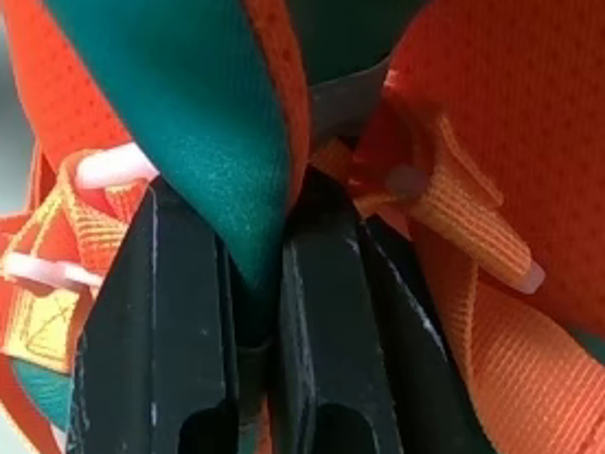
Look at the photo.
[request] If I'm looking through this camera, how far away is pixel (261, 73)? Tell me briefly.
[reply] Looking through the camera, pixel (261, 73) is about 85 millimeters away.
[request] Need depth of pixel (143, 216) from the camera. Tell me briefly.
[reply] Pixel (143, 216) appears at a camera distance of 99 millimeters.
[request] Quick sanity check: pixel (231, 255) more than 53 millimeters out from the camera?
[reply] yes
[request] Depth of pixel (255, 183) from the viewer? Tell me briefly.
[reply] The depth of pixel (255, 183) is 93 millimeters.
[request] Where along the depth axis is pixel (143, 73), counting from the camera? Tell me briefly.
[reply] Along the camera's viewing axis, pixel (143, 73) is 88 millimeters out.
